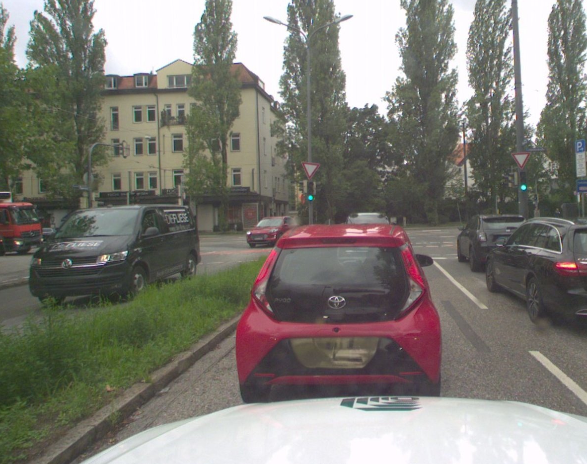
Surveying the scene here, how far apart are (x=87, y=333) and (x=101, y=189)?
6427cm

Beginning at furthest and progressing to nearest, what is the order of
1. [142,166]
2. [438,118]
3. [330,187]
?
[142,166], [330,187], [438,118]

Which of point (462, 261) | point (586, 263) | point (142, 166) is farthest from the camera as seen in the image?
point (142, 166)

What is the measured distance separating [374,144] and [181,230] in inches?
2272

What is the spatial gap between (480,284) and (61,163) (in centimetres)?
1490

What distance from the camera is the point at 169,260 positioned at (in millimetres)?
11588

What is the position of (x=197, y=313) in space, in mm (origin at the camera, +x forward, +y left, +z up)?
(6670, 1195, -1044)

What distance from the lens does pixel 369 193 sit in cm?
5846

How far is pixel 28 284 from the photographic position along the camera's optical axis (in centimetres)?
1512

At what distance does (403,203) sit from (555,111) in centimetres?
2117

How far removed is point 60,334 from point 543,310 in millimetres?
5450

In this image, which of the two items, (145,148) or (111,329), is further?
(145,148)

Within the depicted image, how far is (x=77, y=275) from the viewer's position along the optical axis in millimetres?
10034

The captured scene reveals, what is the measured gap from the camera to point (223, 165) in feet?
175

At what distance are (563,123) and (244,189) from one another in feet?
127

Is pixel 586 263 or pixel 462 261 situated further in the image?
pixel 462 261

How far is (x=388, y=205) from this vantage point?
59266mm

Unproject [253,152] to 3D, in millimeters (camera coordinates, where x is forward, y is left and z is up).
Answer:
(61131, 4539, 9811)

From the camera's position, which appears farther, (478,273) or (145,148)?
(145,148)

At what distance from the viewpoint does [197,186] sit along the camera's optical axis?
52.1 meters

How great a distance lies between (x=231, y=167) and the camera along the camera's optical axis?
61766 mm

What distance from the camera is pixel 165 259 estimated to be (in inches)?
451

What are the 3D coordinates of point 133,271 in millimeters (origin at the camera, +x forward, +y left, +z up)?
(10212, 3031, -754)
